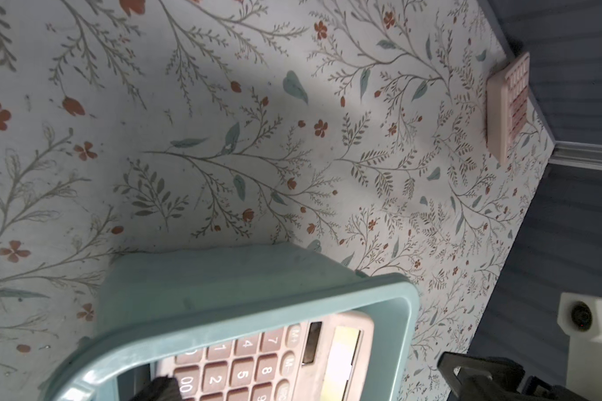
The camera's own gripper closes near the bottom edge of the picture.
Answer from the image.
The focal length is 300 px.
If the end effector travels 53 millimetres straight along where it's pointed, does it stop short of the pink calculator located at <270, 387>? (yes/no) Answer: yes
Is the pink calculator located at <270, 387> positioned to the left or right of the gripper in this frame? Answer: left
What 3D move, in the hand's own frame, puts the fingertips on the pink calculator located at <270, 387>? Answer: left by 31 millimetres, down by 101 millimetres, forward by 74 millimetres
